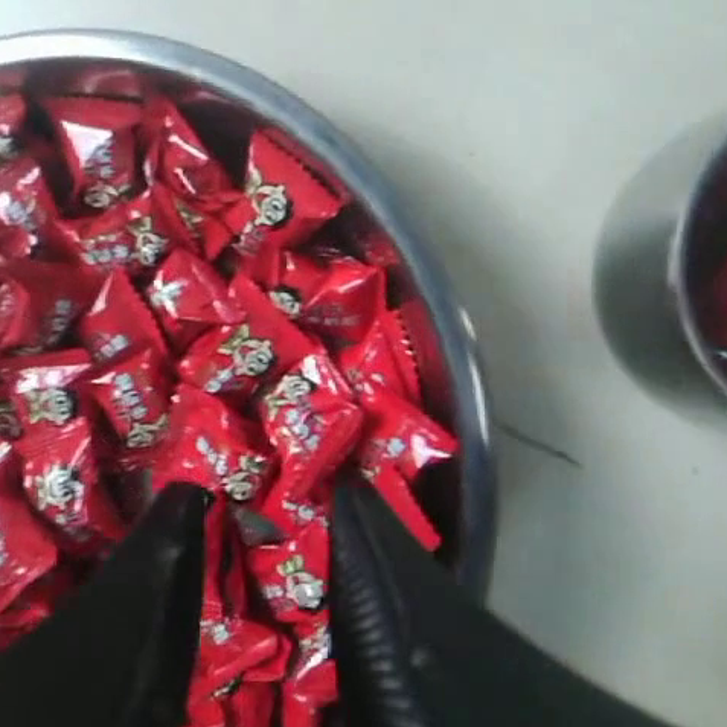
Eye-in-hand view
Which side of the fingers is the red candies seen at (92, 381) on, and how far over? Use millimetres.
left: 50 mm
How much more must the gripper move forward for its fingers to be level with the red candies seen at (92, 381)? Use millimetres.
96 mm
